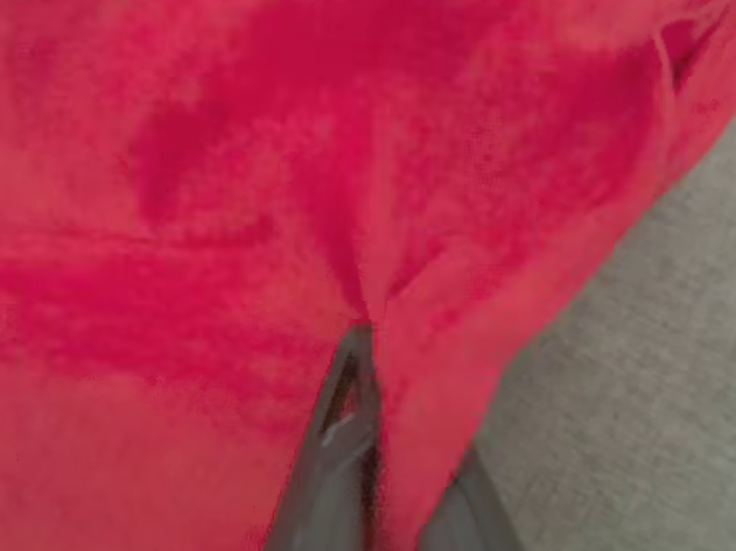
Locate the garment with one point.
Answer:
(225,146)

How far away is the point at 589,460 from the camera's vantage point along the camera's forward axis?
127 millimetres

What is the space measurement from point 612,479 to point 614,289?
0.144 feet

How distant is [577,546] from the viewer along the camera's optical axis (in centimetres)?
12.2

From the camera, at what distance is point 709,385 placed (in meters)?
0.13

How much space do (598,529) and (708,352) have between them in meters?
0.05

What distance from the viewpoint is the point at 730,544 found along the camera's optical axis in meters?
0.12

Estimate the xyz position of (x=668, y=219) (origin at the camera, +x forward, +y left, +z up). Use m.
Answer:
(0.142, -0.076, 0.014)

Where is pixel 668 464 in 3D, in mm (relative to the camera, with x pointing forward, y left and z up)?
(124, -66, -42)

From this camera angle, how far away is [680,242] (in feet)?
0.46

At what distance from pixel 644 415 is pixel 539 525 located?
0.112 feet

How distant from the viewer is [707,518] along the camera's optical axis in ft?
0.39

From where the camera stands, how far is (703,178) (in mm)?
145

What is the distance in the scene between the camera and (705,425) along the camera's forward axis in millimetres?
126
